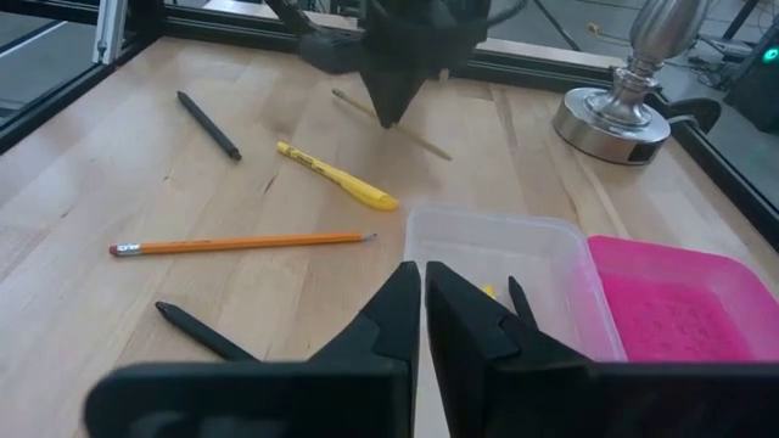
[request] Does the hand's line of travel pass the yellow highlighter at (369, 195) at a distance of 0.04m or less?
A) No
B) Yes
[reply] A
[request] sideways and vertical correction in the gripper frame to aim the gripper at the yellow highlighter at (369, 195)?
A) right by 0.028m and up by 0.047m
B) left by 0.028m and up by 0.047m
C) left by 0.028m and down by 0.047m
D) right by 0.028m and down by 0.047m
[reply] C
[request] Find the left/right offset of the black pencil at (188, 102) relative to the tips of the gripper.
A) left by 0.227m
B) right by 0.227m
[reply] A
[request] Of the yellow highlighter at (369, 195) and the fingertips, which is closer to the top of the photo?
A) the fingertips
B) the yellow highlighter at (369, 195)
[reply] B
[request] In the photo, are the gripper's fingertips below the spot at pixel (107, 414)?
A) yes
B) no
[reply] B
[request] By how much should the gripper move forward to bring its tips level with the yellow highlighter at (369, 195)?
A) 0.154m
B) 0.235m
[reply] B
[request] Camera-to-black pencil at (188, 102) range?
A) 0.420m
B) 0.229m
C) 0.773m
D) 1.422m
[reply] A
